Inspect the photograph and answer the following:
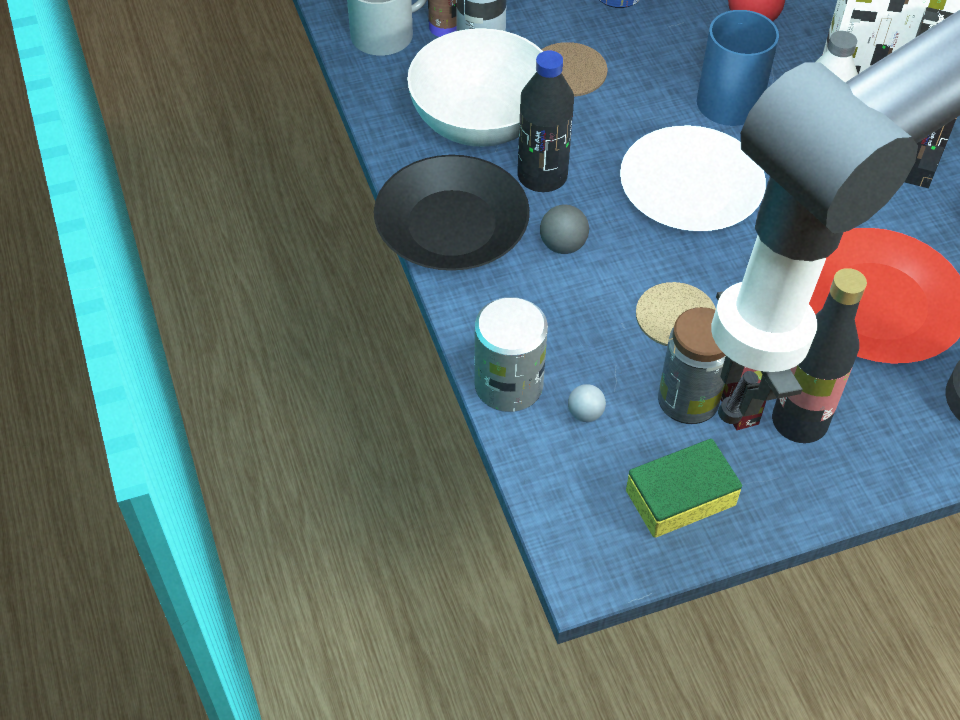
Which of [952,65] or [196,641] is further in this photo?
[196,641]

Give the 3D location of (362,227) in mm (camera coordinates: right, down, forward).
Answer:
(-226, -255, 2582)

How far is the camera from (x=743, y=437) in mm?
1409

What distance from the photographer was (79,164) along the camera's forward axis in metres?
1.15

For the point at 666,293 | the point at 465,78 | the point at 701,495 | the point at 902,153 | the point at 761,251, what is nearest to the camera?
the point at 902,153

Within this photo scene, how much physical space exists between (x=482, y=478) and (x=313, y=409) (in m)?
0.33

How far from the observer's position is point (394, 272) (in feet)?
8.25

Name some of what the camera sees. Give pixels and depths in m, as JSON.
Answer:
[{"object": "plate", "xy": [897, 295], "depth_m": 1.518}, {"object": "sponge", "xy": [683, 487], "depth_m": 1.327}]

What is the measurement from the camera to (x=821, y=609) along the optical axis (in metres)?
2.11

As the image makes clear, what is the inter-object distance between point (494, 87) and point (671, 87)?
228 millimetres

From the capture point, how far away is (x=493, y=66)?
170.7cm

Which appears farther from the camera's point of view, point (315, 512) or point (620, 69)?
point (315, 512)

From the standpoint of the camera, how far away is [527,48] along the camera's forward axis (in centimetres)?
167.6

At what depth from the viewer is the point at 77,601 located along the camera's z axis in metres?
2.12

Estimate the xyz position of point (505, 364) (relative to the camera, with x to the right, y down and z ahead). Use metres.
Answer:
(0.026, 0.005, 1.352)

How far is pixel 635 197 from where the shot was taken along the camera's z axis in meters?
1.58

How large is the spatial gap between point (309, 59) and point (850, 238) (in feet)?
5.28

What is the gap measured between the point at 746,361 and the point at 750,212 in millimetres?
675
